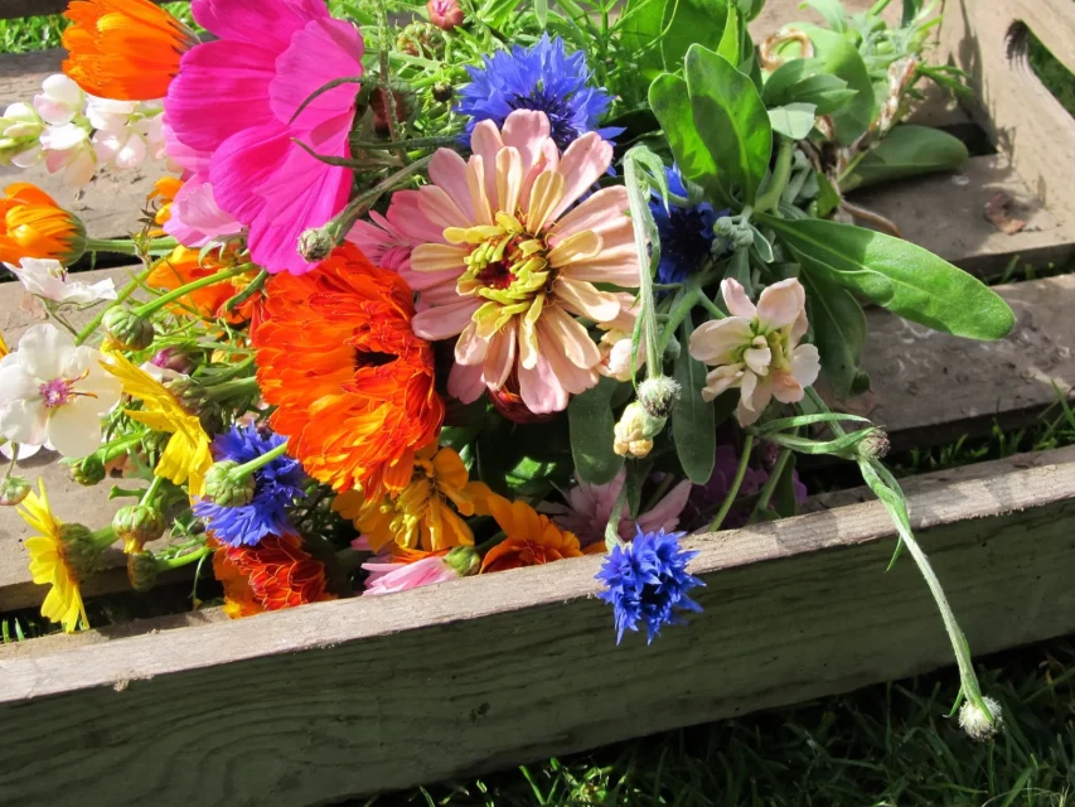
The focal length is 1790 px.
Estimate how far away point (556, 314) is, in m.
0.45
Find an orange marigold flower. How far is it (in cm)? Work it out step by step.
Pixel: (347, 372)
Opposite edges: (319, 266), (381, 498)
Span in the image = sqrt((381 - 319)^2 + (498 - 266)^2) = 240 px
Physical span ≈ 6.0 cm
Depth = focal length * physical span / span in the image = 1790 * 6.0 / 240 = 44.8 cm
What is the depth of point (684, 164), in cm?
49.8
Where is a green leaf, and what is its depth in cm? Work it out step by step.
Pixel: (896, 276)
Opposite edges: (758, 217), (1013, 325)
Span in the image = sqrt((1013 - 758)^2 + (325 - 217)^2) = 277 px
Physical span ≈ 7.5 cm
Depth = focal length * physical span / span in the image = 1790 * 7.5 / 277 = 48.5 cm
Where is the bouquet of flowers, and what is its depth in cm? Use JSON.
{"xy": [461, 271], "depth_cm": 45.1}
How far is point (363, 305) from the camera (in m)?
0.45
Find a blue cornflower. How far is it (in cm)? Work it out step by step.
Pixel: (537, 91)
Opposite edges: (460, 88), (611, 100)
Span in the image = sqrt((611 - 460)^2 + (100 - 88)^2) = 151 px
Physical span ≈ 4.0 cm
Depth = focal length * physical span / span in the image = 1790 * 4.0 / 151 = 47.4 cm
